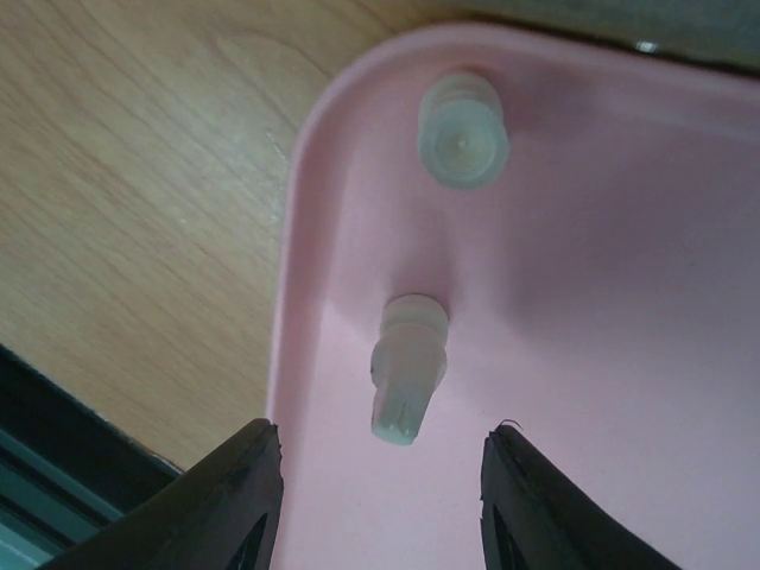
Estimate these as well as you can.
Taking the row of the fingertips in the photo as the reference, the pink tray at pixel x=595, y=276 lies above it.
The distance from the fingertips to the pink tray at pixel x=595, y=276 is 0.06 meters.
